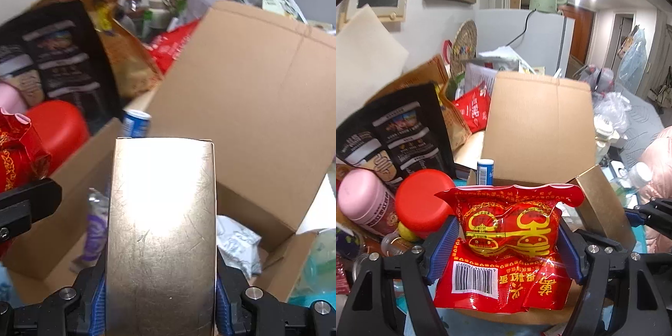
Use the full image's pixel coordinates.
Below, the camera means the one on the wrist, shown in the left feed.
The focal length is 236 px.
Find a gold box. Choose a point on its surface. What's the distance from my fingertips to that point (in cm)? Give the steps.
Where the fingertips would meet: pixel (162, 249), depth ≈ 12.9 cm
Gold box: pixel (161, 249), depth ≈ 8.9 cm
Forward = object depth − fingertip depth = 8.9 − 12.9 = -4.0 cm
Right of the fingertips ≈ -0.1 cm
Down from the fingertips ≈ -1.1 cm
Straight-line distance = √(forward² + right² + down²) = √((-4.0)² + (-0.1)² + (-1.1)²) = 4.1 cm
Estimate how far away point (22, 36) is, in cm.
23.6
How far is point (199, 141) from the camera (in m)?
0.10
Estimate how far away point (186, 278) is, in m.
0.09
